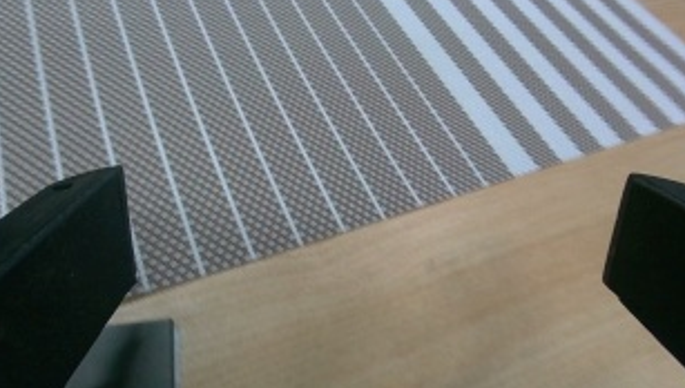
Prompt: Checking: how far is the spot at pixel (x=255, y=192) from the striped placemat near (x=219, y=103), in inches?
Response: About 1.3in.

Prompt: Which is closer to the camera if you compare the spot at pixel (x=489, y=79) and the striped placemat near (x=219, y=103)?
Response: The striped placemat near (x=219, y=103).

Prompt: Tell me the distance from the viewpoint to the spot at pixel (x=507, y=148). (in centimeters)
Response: About 16.6cm.

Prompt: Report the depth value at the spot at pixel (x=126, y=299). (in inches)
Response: About 4.3in.

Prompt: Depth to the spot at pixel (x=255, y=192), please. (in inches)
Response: About 5.2in.

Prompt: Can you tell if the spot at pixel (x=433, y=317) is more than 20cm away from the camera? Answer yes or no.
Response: No.

